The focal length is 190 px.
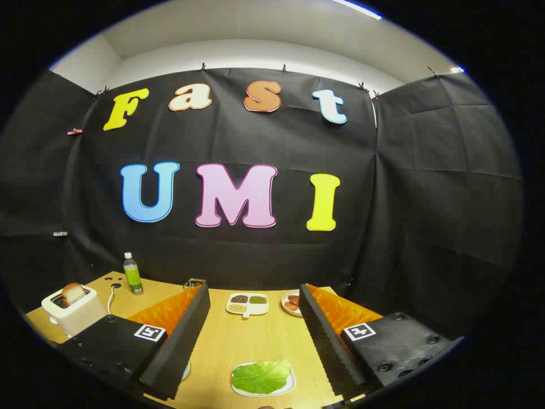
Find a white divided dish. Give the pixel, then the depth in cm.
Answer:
(247,304), 60.4 cm

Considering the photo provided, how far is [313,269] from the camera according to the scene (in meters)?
0.917

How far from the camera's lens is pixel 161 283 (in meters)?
0.731

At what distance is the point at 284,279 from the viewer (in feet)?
2.887

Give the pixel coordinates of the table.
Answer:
[242,341]

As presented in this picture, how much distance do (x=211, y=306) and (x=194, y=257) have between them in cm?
30.0

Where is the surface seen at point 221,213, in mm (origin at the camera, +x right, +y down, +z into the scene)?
(-231, 48, 826)

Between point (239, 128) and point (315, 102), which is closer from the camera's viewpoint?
point (239, 128)

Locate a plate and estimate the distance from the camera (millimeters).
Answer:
(290,304), 611 millimeters

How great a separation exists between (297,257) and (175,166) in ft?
2.587

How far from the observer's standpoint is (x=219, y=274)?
0.820 meters

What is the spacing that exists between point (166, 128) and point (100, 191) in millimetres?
554

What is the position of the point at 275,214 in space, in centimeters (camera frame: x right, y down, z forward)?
(1.5, 5.3, 87.3)

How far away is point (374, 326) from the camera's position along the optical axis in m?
0.062

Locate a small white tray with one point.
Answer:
(283,390)

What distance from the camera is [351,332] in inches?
2.44

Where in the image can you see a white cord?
[111, 295]

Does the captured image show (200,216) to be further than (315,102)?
No

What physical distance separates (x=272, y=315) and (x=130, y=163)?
1038 millimetres

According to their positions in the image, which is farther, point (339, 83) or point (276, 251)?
point (339, 83)

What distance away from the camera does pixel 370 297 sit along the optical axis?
859 millimetres

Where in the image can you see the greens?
[261, 376]

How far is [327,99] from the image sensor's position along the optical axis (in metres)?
0.944
